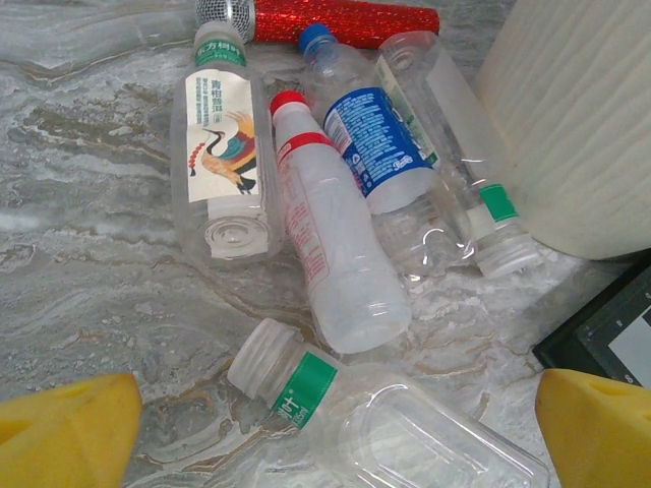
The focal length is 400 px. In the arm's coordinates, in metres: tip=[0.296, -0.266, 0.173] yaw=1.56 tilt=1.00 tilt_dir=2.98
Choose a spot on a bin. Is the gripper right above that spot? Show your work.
Bin: pixel (580, 122)
Going straight down, the gripper lands at: (275, 445)
Offset right in the image ≈ 0.166 m
Offset up in the image ≈ 0.176 m
Image right, in the arm's axes = (cos(yaw), sin(yaw)) = (cos(1.56), sin(1.56)) = (0.011, 1.000)
Image up, in the arm's axes = (-sin(yaw), cos(yaw)) = (-1.000, 0.011)
Move = offset right * image right + offset up * image up = 0.166 * (0.011, 1.000) + 0.176 * (-1.000, 0.011) = (-0.174, 0.168) m
Goal = tip + move = (0.296, -0.266) + (-0.174, 0.168) = (0.122, -0.098) m
Length of the move = sqrt((-0.174)^2 + 0.168^2) = 0.242 m
Lined up (within 0.02 m)? 0.242 >= 0.02, so no
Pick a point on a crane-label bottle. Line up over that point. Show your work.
Crane-label bottle: pixel (224, 153)
Going straight down, the gripper lands at: (275, 445)
Offset right in the image ≈ -0.047 m
Offset up in the image ≈ 0.147 m
Image right, in the arm's axes = (cos(yaw), sin(yaw)) = (cos(1.56), sin(1.56)) = (0.011, 1.000)
Image up, in the arm's axes = (-sin(yaw), cos(yaw)) = (-1.000, 0.011)
Move = offset right * image right + offset up * image up = -0.047 * (0.011, 1.000) + 0.147 * (-1.000, 0.011) = (-0.148, -0.045) m
Goal = tip + move = (0.296, -0.266) + (-0.148, -0.045) = (0.148, -0.311) m
Length of the move = sqrt((-0.148)^2 + (-0.045)^2) = 0.155 m
Lined up before moving (within 0.02 m)? 0.155 >= 0.02, so no
